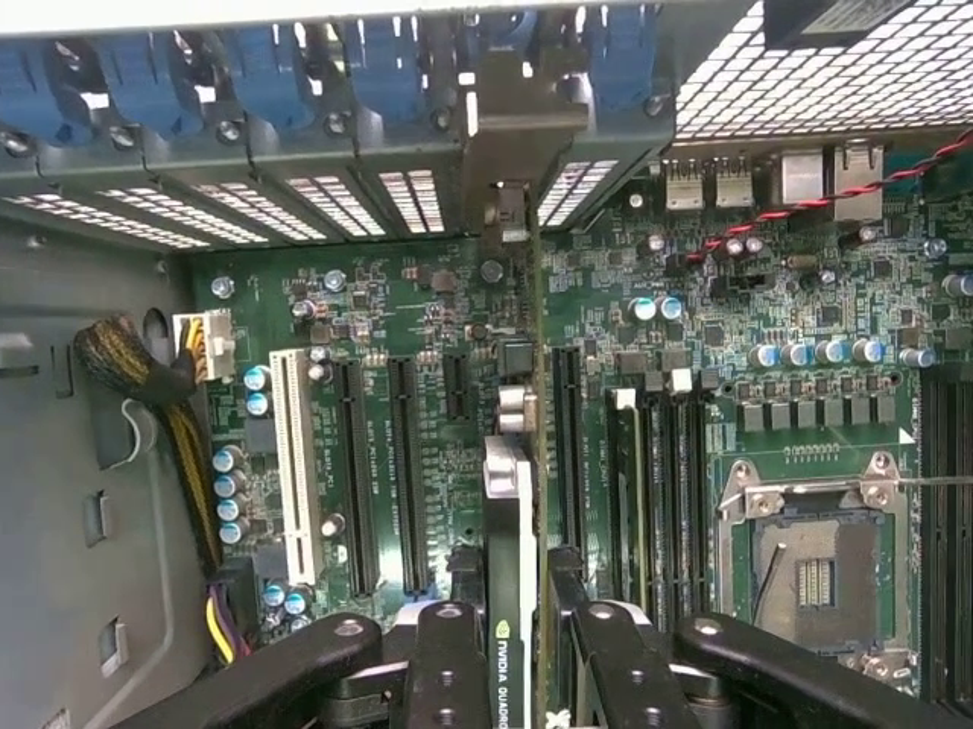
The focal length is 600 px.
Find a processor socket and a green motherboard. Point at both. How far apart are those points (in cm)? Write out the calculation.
Processor socket: pixel (814, 570), depth ≈ 23.4 cm
Green motherboard: pixel (715, 348), depth ≈ 22.9 cm
Offset in the image plane ≈ 9.7 cm
Depth offset = 23.4 - 22.9 = 0.5 cm
Total distance = √(offset in the image plane² + depth offset²) = √(9.7² + 0.5²) = 9.7 cm
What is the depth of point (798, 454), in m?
0.232
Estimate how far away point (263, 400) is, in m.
0.219
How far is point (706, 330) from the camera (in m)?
0.228
